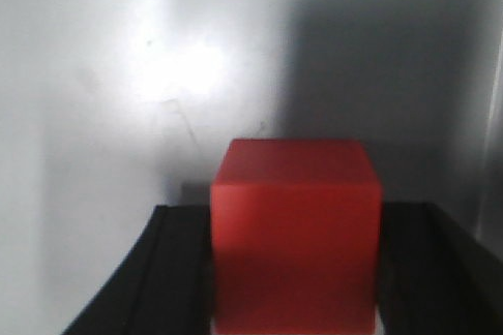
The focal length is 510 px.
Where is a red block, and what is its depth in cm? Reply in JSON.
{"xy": [297, 202], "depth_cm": 10.4}
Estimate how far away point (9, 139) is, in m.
0.133
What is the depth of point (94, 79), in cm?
13.0
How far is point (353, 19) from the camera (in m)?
0.127
